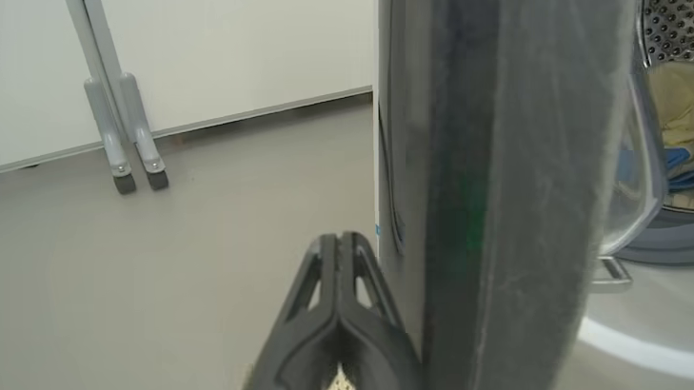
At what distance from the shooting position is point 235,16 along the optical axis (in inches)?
47.78

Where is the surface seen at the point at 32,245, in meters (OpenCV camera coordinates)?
(-0.618, 0.101, 0.913)

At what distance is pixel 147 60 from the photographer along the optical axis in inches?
46.97

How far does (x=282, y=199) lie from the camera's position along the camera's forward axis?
107.5 cm

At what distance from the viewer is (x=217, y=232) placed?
95.9 cm

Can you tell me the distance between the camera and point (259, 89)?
1.330m

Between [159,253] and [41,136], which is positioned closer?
[159,253]

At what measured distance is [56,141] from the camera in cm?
119.2

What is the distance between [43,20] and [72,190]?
398mm

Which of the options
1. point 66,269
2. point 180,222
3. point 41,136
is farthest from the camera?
point 41,136

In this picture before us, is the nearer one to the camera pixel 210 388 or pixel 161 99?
pixel 210 388

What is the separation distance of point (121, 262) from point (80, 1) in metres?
0.634

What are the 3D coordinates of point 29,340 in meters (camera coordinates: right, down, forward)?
(-0.486, 0.223, 0.711)

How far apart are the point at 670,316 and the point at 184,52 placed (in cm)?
119.3

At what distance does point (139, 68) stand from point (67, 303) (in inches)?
26.00

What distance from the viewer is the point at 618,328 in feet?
1.133

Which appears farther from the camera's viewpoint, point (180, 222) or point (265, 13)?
point (265, 13)

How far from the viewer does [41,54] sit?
42.85 inches

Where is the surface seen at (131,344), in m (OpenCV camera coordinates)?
(-0.326, 0.227, 0.709)

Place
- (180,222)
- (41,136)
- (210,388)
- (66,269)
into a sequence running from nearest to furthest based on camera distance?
(210,388) < (66,269) < (180,222) < (41,136)

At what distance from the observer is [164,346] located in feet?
2.321

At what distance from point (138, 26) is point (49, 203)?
1.551ft

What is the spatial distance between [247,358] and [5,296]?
45.4cm
